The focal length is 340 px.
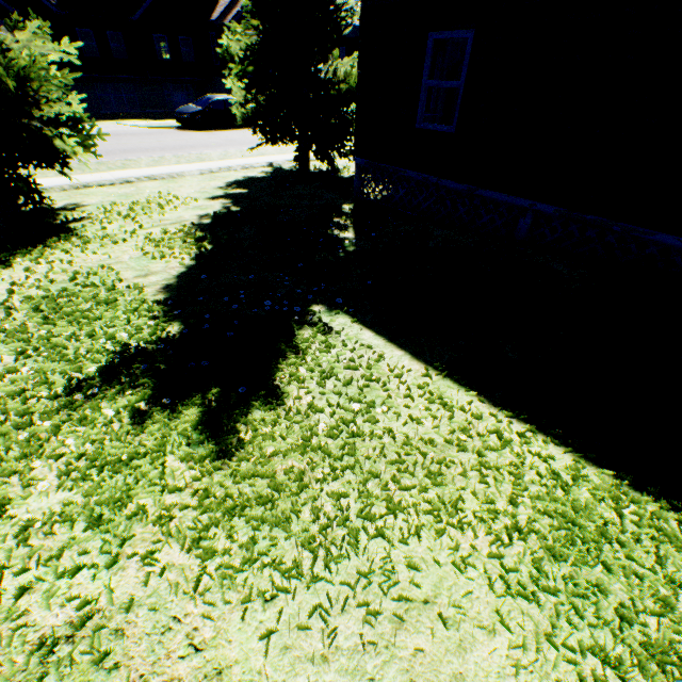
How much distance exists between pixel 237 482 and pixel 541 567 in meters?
2.39

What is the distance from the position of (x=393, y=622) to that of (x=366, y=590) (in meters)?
0.24

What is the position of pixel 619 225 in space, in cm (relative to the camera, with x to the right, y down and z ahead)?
(447, -186, 547)

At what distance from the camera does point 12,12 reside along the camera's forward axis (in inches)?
881

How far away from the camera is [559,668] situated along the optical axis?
204 cm

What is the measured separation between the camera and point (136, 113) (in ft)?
84.5

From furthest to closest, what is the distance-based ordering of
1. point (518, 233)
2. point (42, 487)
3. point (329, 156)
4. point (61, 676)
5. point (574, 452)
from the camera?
point (329, 156) → point (518, 233) → point (574, 452) → point (42, 487) → point (61, 676)

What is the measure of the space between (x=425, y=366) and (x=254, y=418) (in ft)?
6.72

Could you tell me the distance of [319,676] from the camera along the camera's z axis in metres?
2.01

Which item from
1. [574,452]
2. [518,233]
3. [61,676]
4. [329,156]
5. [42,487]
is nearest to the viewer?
[61,676]

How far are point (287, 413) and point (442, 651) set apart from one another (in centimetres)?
217

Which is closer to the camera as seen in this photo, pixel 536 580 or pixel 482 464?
pixel 536 580

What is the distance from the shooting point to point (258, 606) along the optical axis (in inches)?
88.9

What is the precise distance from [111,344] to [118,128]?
73.1 feet

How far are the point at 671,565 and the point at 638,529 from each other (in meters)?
0.26

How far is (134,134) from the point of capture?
18.3m

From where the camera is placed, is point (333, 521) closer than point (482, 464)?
Yes

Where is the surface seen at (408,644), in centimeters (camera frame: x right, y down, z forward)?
(42, 189, 213)

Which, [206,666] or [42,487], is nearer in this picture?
[206,666]

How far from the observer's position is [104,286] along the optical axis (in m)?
5.49

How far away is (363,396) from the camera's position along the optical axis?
147 inches

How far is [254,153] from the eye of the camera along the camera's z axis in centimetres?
1453

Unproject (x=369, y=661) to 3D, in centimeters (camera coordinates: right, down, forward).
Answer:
(17, 194, 206)
